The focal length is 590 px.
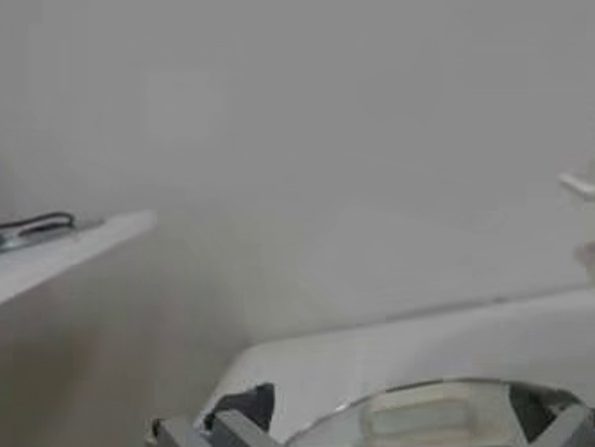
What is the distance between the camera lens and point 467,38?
2.223 ft

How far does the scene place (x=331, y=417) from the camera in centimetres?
54.1

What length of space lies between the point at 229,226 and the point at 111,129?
19.0cm

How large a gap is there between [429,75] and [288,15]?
18.1 cm

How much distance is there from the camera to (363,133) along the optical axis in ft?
2.37

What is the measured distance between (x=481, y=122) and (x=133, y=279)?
19.58 inches

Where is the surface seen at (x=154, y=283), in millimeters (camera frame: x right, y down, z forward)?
(-189, 81, 810)

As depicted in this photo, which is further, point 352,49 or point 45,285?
point 45,285

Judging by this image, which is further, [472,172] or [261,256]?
[261,256]

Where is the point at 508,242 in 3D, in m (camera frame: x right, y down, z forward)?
(0.266, 0.023, 0.715)

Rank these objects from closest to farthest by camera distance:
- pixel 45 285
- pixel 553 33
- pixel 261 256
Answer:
pixel 553 33, pixel 261 256, pixel 45 285

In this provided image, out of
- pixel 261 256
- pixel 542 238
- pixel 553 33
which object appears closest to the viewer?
pixel 553 33

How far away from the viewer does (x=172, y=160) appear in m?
0.77

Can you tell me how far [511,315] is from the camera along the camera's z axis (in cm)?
67.6

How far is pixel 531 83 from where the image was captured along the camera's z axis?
0.67 m

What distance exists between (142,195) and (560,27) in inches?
21.70

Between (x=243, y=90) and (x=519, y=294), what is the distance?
0.43m

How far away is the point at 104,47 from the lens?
2.486ft

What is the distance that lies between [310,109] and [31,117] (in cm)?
35.8

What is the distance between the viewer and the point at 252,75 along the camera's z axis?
731mm

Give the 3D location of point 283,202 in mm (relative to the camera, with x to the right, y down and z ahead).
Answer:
(-16, -25, 756)

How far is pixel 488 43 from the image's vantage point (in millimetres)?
674
